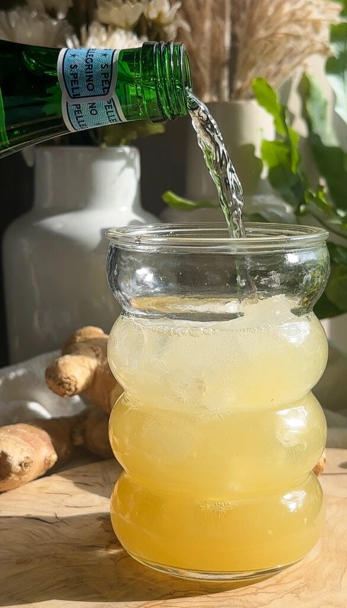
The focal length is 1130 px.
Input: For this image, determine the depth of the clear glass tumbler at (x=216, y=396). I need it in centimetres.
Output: 37.8 centimetres
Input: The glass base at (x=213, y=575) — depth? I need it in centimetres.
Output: 38.3 centimetres
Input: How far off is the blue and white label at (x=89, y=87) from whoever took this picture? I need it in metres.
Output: 0.400 metres
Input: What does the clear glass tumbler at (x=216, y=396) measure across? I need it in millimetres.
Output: 66 millimetres
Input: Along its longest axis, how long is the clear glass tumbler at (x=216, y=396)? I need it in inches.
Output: 4.7 inches
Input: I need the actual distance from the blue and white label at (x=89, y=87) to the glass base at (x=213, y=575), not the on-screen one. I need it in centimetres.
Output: 17.5 centimetres
